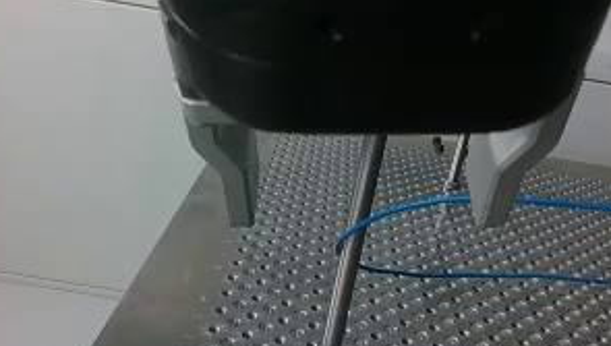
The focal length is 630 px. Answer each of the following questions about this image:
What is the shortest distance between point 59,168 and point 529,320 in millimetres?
1154

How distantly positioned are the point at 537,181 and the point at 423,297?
334 mm

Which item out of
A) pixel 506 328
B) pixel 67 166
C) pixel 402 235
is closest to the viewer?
pixel 506 328

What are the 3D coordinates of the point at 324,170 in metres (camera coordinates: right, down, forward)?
(0.019, -0.002, 0.645)

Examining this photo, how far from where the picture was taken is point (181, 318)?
1.269 feet

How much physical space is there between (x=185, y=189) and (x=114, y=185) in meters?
0.152

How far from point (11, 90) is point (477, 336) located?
117.5 cm

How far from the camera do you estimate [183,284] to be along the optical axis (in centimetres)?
41.8

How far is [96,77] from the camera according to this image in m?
1.283

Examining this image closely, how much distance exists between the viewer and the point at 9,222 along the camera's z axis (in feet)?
4.656

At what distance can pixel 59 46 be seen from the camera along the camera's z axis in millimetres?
1265

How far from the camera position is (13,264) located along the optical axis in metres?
1.457

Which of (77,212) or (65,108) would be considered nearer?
(65,108)

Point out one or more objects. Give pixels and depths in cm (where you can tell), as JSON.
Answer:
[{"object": "thin upright post", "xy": [348, 266], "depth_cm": 34.0}, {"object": "blue cable", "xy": [537, 276]}]

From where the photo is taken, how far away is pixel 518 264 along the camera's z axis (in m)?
0.518

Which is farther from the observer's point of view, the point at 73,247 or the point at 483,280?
the point at 73,247

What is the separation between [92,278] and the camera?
146.3 centimetres

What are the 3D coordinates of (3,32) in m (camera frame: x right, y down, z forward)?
(-0.595, -0.277, 1.263)
